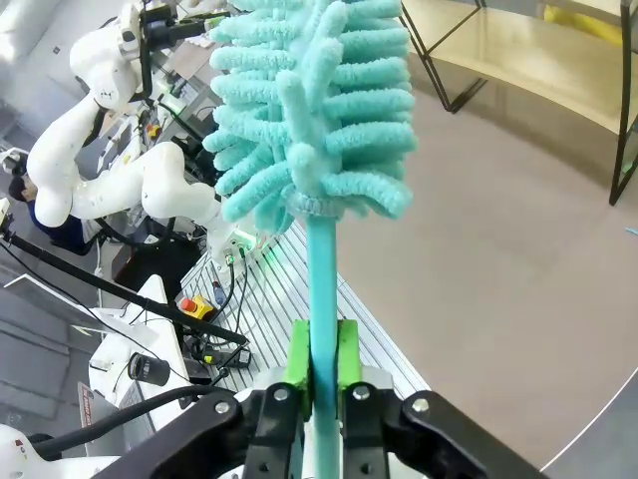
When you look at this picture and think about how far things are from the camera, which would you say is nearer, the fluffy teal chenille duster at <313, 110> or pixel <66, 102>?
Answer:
the fluffy teal chenille duster at <313, 110>
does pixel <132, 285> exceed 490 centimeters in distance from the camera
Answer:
no
